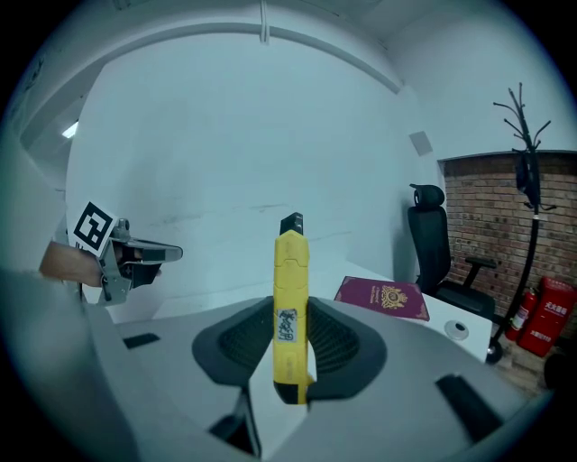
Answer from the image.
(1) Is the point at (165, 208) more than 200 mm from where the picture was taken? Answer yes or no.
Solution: Yes
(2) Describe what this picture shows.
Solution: A gripper's dark fingers hold a yellow utility knife in a white-walled room, with a second gripper on the left and a chair near a brick wall on the right.
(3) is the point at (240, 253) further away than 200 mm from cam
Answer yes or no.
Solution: Yes
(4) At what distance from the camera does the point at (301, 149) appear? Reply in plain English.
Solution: I'd estimate 517 mm.
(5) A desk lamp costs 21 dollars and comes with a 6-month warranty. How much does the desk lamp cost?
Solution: The desk lamp costs 21 dollars.
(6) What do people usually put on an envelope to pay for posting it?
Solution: A postage stamp
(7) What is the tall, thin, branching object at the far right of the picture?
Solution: A coat stand
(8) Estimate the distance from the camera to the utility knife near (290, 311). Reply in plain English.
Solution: Approximately 99 mm.
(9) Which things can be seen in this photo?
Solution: A yellow utility knife, a dark red passport-like booklet, a black office chair, a coat stand, a fire extinguisher, a red box and another gripper with a square black-and-white marker.
